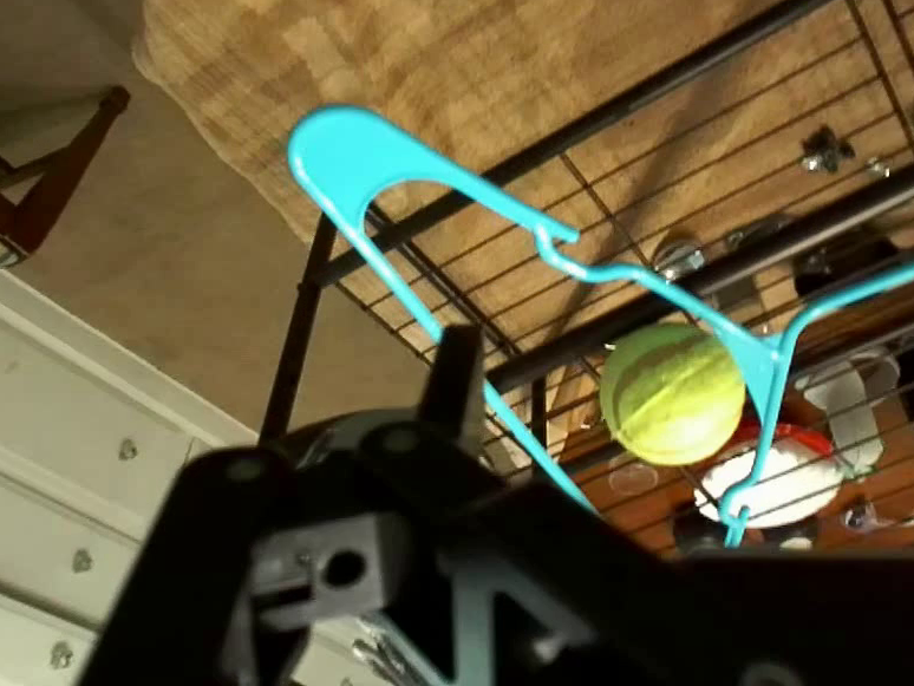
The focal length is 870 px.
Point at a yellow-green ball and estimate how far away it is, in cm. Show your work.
Pixel: (671, 380)
Opposite edges: (600, 394), (744, 394)
Size in pixels = 744 - 600 = 144 px
Actual size ~ 6.3 cm
Distance = focal length * actual size / size in pixels = 870 * 6.3 / 144 = 38.1 cm
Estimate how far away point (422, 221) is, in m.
0.56
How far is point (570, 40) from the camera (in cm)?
64.3
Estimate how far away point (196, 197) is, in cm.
170.8
